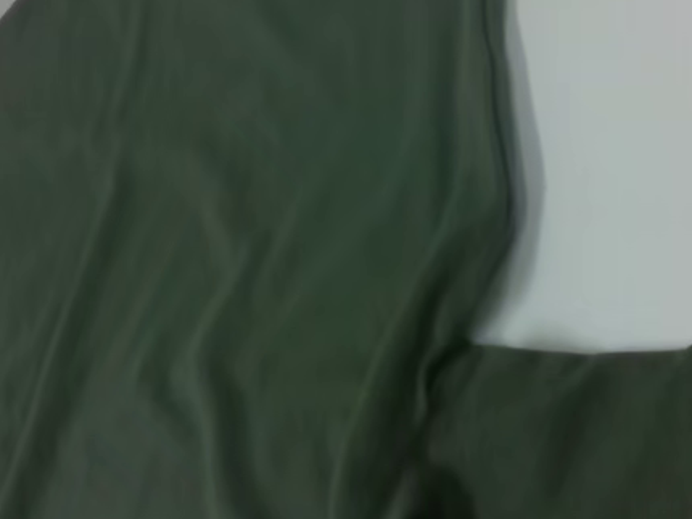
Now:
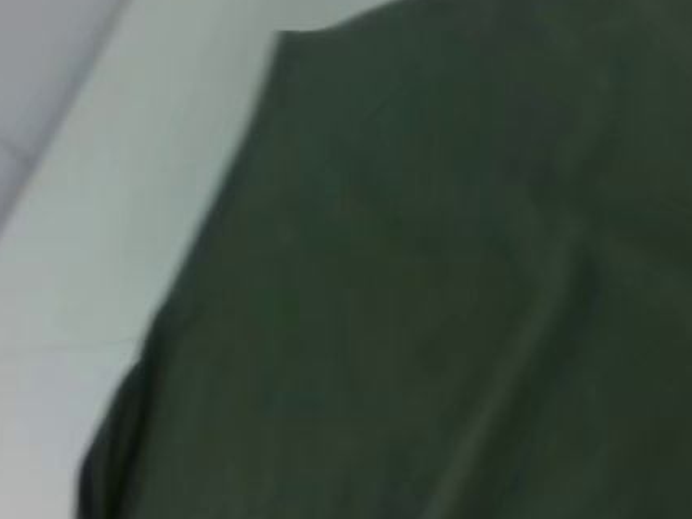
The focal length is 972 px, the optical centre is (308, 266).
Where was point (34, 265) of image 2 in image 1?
out of view
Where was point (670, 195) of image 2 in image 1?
[173, 95]
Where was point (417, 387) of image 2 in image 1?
[22, 324]
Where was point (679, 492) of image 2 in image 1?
[182, 312]
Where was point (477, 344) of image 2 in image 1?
[60, 269]
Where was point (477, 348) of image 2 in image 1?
[60, 273]
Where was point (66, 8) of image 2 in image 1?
out of view
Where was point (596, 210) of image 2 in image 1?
[130, 128]
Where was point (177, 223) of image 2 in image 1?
out of view
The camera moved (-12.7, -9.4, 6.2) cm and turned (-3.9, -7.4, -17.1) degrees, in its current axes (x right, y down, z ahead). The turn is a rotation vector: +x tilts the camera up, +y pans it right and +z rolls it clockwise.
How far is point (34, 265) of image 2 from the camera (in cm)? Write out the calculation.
Same point in image 1: out of view, so can't triangulate
Depth ~ 81.1 cm
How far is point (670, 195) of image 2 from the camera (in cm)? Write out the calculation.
Same point in image 1: (173, 95)
Lens distortion: small
With the camera's turn undone = (173, 95) rotated by (3.9, 7.4, 17.1) degrees = (363, 14)
Shift in x = 363 - 670 = -307 px
Pixels from centre = 363 - 308 = 55 px
Depth = (focal length * move right - pixels from centre * move ahead) / shift = (972 * (-12.7) - 55 * 6.2) / (-307) = (-12344.4 - 341) / (-307) = -12685.4 / (-307) = 41.3 cm
